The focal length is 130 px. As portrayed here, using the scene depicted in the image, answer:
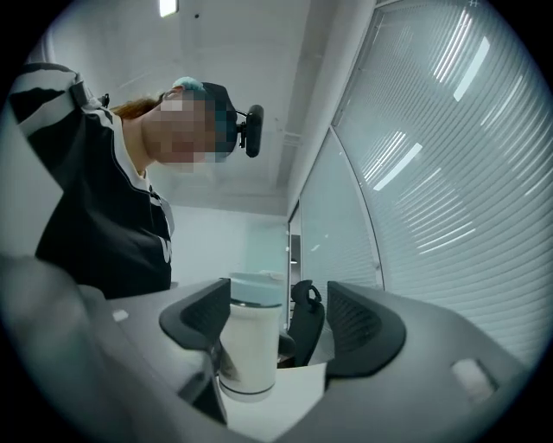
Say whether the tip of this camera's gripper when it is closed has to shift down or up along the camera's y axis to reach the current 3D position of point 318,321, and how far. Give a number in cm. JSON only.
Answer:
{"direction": "down", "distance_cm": 42.6}

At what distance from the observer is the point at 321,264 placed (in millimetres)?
1033

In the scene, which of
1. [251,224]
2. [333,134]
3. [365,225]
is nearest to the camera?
[365,225]

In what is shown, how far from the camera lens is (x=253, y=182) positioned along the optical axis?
319.5 cm

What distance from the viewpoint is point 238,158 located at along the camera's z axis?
2.589m

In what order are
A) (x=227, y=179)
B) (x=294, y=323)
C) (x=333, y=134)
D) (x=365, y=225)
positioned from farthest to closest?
(x=227, y=179)
(x=333, y=134)
(x=294, y=323)
(x=365, y=225)

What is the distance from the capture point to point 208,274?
83.92 inches

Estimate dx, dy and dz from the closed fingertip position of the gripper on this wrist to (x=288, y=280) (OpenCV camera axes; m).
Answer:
(0.178, 1.040, 2.131)

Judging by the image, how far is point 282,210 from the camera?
2.893 m

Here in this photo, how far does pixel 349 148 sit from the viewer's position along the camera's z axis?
0.757 m

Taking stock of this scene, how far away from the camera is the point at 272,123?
6.190 feet

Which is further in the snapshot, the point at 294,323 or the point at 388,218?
the point at 294,323

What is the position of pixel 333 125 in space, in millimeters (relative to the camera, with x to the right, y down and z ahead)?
(489, -856, 978)

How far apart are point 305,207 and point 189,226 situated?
241.0 cm

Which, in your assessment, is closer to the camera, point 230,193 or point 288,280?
point 288,280

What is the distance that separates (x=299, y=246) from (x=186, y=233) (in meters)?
2.360

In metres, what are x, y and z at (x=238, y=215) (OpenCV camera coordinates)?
(-0.849, -0.093, 2.726)

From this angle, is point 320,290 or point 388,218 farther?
point 320,290

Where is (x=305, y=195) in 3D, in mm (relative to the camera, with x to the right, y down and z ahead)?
(351, -318, 1681)

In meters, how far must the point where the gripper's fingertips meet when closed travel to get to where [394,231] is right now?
0.563

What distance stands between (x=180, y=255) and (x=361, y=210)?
295.3cm

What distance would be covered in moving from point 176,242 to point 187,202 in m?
0.980

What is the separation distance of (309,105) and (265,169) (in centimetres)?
159.7

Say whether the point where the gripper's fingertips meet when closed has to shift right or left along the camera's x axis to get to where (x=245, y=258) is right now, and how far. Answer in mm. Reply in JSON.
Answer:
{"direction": "left", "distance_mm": 604}

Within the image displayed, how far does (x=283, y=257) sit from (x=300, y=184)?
1.360m

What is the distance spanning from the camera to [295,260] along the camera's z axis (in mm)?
2400

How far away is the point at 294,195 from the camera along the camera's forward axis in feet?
7.418
